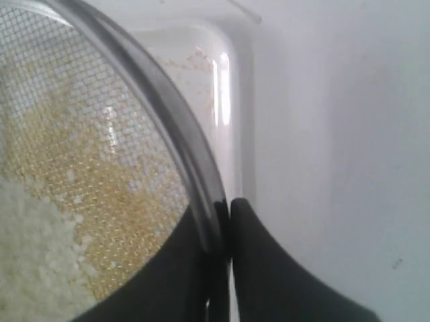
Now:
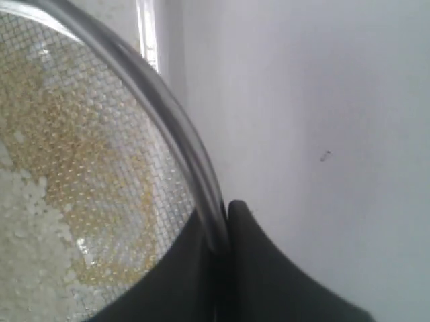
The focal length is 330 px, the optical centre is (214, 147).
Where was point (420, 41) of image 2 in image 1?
out of view
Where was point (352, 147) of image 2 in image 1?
[416, 256]
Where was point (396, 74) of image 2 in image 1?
out of view
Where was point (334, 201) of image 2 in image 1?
[398, 308]
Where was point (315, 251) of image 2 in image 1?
out of view
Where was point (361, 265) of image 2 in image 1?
out of view
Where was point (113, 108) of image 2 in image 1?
hidden
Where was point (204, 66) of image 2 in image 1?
[263, 172]
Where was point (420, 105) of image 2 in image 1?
out of view
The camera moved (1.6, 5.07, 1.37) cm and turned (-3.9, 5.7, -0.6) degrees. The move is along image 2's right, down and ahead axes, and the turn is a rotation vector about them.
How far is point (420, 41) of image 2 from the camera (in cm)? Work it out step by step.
Match in image 1: out of view, so can't triangulate
Estimated depth ≈ 18.1 cm
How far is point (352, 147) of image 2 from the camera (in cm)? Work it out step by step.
Match in image 1: (416, 256)
Lens distortion: small
Corrected for the turn = (416, 256) rotated by (3.9, -5.7, 0.6) degrees = (369, 228)
Disparity in y = 228 − 147 = 81 px
Pixels from centre = 228 − 147 = 81 px
Depth = (focal length × move down − pixels from centre × move ahead) ÷ disparity = (330 × 5.07 − 81 × 1.37) ÷ 81 = (1673.1 − 110.97) ÷ 81 = 1562.13 ÷ 81 = 19.3 cm
